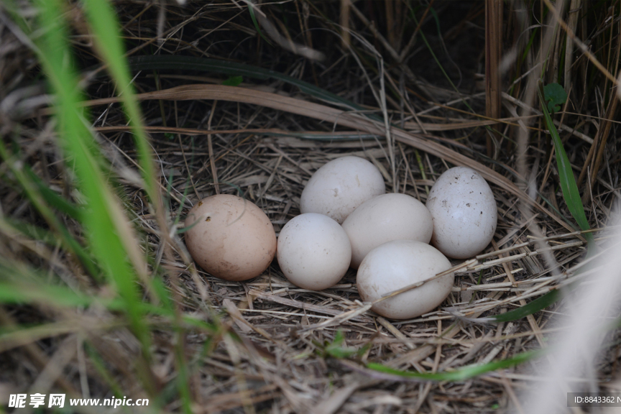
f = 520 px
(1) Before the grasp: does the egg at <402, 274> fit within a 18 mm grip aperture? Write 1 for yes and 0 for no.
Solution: 0
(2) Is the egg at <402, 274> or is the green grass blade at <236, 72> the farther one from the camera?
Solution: It would be the green grass blade.
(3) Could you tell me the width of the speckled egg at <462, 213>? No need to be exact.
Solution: Maybe 41 mm.
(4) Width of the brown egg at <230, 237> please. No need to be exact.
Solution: I'd estimate 47 mm.
